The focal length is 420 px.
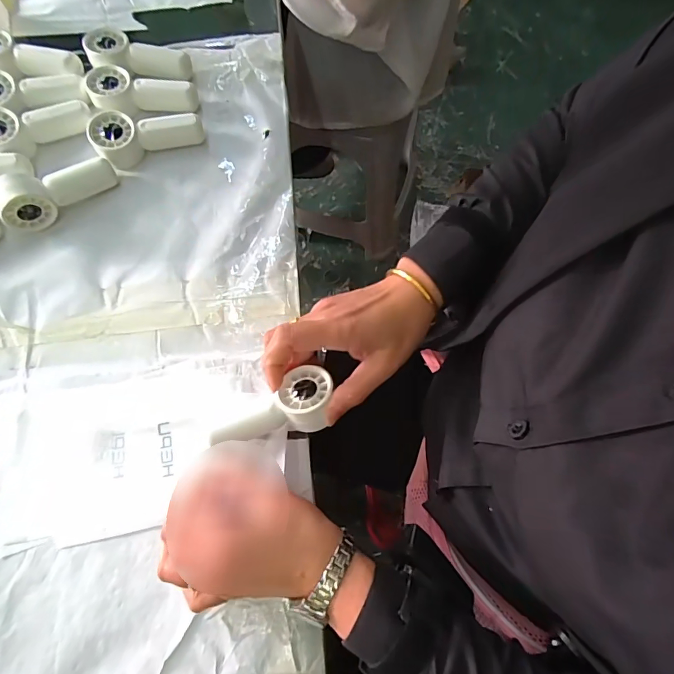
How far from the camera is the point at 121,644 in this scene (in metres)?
0.330

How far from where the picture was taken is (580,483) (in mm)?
185

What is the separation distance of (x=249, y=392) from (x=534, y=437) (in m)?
0.249

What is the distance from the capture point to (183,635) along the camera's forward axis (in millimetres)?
332

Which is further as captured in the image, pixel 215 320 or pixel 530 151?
pixel 215 320

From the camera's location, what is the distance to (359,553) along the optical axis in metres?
0.293

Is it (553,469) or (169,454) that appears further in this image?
(169,454)

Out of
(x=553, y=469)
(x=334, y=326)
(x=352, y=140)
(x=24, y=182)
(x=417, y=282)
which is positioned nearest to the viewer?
(x=553, y=469)

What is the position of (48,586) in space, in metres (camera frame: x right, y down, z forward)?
(-0.232, 0.200, 0.344)

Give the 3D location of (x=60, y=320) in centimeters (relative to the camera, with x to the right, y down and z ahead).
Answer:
(-26.4, -1.5, 41.0)

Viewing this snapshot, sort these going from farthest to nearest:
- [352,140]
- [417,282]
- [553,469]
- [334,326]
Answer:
[352,140], [417,282], [334,326], [553,469]

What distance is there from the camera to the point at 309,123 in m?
0.808

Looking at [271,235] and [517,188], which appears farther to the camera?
[271,235]

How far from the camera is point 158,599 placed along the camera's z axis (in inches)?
13.29

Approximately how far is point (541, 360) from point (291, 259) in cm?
28.5

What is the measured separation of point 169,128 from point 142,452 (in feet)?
1.076

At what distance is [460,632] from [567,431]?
0.176 metres

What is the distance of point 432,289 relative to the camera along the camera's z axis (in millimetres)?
350

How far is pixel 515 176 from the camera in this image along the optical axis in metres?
0.359

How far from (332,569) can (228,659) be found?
133 millimetres

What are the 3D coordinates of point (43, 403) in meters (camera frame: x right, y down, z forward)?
(-0.264, 0.060, 0.385)

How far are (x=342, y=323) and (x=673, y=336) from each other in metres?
0.199

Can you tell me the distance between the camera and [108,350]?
0.402 metres
